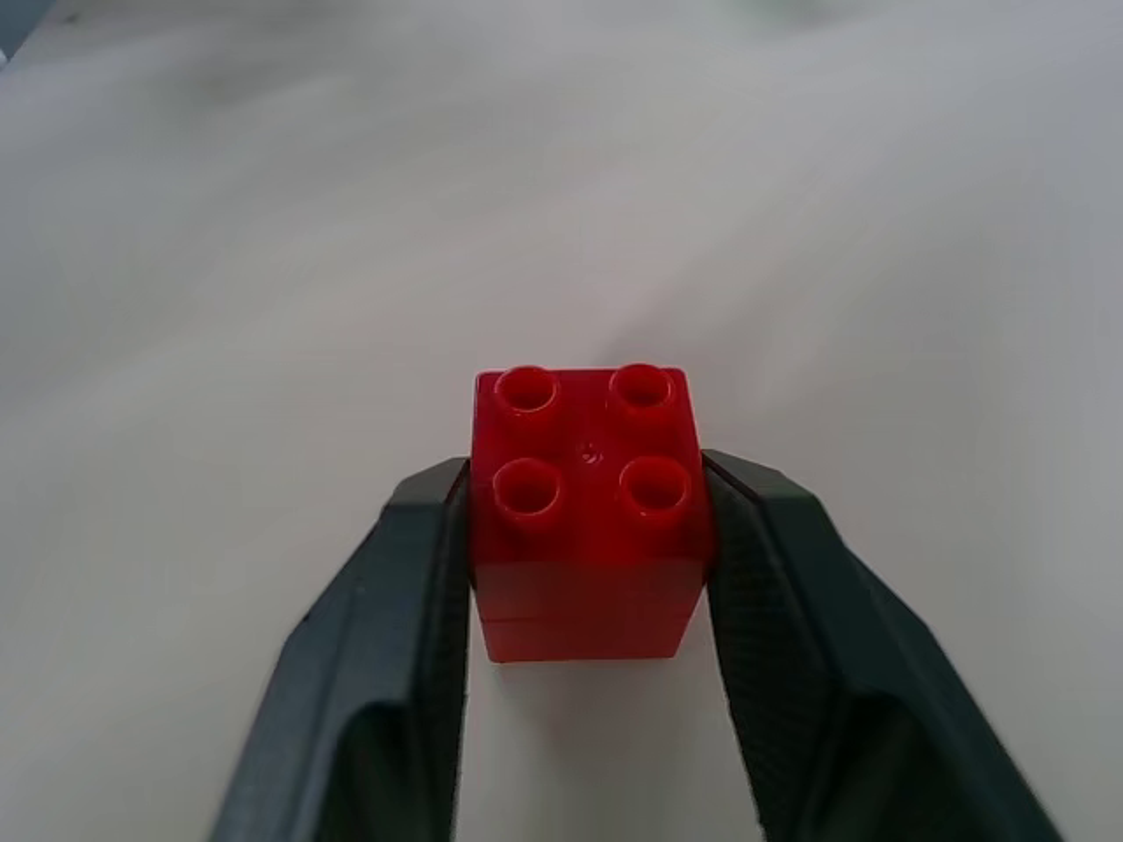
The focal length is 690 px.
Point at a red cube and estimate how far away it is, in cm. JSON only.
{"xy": [588, 511], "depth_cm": 8.4}
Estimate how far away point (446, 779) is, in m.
0.068
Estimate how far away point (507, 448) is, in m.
0.090
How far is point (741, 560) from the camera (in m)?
0.075
